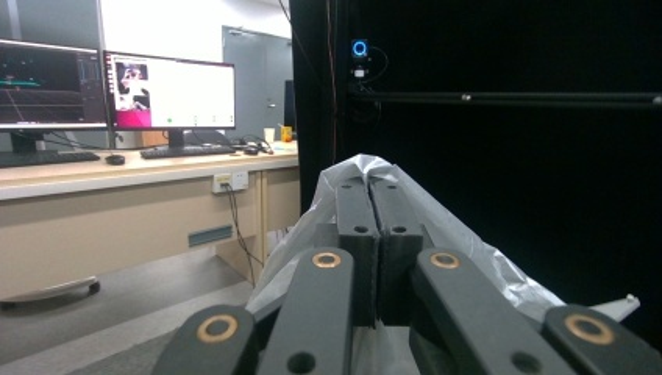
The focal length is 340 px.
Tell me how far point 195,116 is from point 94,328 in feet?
3.61

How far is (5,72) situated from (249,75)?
11.813 feet

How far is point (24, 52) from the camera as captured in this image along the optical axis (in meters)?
1.34

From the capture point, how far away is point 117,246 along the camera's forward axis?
135.2 centimetres

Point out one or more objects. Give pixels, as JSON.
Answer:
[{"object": "bag", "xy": [469, 250]}]

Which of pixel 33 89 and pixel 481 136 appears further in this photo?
pixel 33 89

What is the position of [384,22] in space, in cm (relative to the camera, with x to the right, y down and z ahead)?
(22.2, -69.3, 141.8)

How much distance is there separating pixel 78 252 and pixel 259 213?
2.499 ft

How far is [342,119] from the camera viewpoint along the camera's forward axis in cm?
152.9

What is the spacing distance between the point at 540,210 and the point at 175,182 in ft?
4.55

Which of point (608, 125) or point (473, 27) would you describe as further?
point (473, 27)

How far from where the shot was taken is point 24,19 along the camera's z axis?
157.9 cm

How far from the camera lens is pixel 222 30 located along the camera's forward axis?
4405 mm

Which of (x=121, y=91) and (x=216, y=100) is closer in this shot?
(x=121, y=91)

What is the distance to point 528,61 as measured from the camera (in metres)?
1.04

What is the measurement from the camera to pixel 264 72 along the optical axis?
4923 millimetres

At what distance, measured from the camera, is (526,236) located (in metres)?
1.14

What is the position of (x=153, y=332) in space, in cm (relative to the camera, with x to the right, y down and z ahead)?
(-78.8, 63.8, 148.8)
